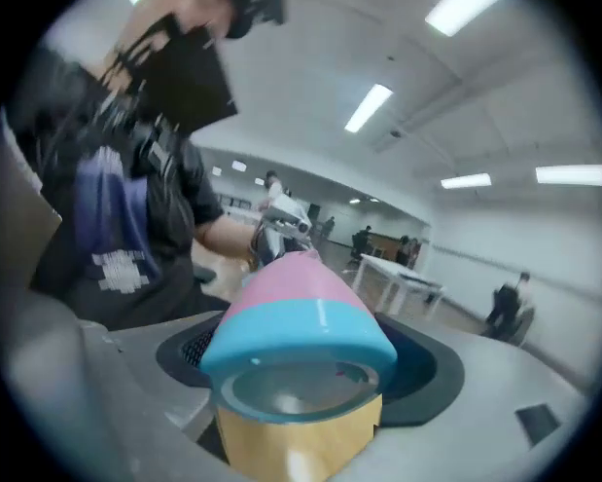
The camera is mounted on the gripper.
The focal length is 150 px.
viewer distance to point (307, 145)	3.91 metres
viewer distance to point (397, 204)	4.56 metres
viewer distance to point (384, 175)	4.27 metres
viewer distance to point (212, 276)	0.44 metres
viewer distance to point (356, 174)	4.24 metres
